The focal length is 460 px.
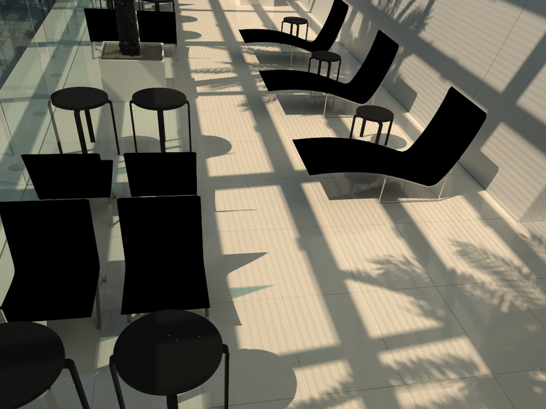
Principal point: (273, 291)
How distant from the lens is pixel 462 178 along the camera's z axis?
660 cm

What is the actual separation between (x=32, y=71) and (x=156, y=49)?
3.62 m

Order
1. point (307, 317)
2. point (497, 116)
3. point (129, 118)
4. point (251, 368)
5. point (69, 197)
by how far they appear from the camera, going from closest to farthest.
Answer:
point (251, 368) < point (307, 317) < point (69, 197) < point (497, 116) < point (129, 118)

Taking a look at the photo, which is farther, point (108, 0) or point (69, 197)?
point (108, 0)

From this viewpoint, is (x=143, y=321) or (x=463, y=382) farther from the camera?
(x=463, y=382)

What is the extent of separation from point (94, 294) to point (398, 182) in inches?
170

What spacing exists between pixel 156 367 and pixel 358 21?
10477 millimetres

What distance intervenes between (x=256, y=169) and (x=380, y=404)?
385 centimetres

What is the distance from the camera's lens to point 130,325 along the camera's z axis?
10.1ft

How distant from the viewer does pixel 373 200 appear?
19.6ft

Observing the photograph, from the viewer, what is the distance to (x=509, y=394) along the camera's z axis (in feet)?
12.6

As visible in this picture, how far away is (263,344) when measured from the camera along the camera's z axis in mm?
4043

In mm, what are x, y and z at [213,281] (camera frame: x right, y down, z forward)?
(-593, -94, 4594)

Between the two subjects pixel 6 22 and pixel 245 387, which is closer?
pixel 245 387

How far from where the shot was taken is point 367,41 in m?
10.0

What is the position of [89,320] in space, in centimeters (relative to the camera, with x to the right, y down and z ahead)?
(-161, 26, 409)

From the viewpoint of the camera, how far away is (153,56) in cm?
757

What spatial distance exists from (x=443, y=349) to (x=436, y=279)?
986mm

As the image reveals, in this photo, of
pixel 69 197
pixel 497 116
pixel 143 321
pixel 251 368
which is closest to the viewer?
pixel 143 321

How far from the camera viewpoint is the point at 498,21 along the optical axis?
6458mm

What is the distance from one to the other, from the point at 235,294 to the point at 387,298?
4.91 feet

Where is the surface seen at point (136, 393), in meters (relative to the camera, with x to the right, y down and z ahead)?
(-1.05, 0.79, 3.58)

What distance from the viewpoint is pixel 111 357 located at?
2.93m
